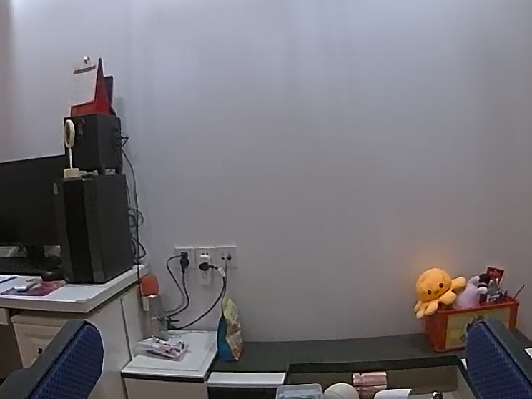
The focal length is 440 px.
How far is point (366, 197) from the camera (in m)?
1.606
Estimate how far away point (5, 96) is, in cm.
170.6
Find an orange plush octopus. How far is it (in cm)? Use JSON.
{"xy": [439, 290], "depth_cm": 143.1}
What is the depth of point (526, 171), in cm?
156.1
